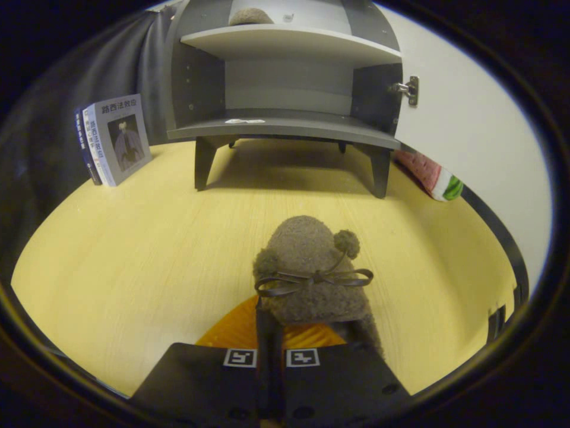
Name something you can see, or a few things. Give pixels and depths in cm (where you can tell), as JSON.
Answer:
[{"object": "grey shoe cabinet", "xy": [286, 127], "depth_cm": 24.3}, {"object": "yellow table", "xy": [138, 249], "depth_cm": 19.9}, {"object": "metal hinge", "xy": [408, 88]}, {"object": "fuzzy brown slipper", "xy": [311, 261]}]

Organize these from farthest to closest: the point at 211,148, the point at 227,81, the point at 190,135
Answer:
the point at 227,81 → the point at 211,148 → the point at 190,135

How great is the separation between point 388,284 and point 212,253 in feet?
0.679

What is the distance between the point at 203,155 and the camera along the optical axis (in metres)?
0.289

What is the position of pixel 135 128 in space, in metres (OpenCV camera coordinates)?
(-0.372, -0.257, 0.338)

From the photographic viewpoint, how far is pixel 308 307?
0.100 metres

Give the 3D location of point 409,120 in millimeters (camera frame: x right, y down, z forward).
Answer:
(181, -156, 206)

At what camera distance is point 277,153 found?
1.620 feet

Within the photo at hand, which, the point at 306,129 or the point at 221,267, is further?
the point at 306,129

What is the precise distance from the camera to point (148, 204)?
280 mm

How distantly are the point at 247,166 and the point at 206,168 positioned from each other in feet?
0.404

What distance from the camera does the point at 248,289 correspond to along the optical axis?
0.573ft

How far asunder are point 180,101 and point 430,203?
52.1 centimetres

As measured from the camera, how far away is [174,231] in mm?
233

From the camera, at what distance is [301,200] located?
31.2cm

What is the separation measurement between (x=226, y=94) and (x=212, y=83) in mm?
115

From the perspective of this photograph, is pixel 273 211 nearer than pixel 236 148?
Yes

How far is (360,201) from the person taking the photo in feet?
1.062
